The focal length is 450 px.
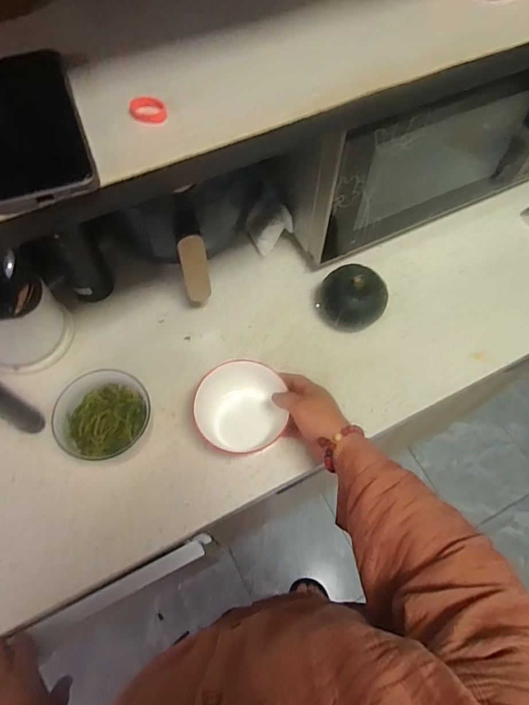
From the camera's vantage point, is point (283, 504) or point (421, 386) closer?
point (421, 386)

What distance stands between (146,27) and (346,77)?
194 millimetres

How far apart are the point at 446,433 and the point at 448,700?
1275 mm

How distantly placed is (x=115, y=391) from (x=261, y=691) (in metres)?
0.380

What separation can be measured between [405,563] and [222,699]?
0.172 meters

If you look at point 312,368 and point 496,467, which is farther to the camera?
point 496,467

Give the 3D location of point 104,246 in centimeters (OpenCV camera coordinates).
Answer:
(-24.3, -16.1, 68.9)

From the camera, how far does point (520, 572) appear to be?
4.116 feet

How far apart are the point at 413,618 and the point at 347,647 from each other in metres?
0.064

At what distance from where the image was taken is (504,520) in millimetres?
1328

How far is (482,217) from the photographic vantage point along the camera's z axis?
76.3 cm

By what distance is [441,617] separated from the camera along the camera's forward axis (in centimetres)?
30.7

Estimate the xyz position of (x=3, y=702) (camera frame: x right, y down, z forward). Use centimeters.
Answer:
(-25.9, 34.9, 45.1)

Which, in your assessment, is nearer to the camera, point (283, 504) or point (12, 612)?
point (12, 612)

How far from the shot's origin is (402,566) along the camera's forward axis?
37.8 centimetres

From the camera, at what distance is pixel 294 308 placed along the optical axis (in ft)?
2.217

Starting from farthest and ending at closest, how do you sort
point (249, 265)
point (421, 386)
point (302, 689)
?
point (249, 265) → point (421, 386) → point (302, 689)

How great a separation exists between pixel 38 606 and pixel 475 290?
2.359 ft

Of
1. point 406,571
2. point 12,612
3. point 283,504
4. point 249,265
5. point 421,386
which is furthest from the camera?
point 283,504

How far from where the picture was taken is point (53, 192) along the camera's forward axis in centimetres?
31.1

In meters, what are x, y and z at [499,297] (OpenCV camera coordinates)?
(0.364, -0.085, 0.701)

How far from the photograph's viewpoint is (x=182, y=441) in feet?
1.901

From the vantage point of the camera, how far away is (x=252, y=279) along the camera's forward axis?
69.8cm
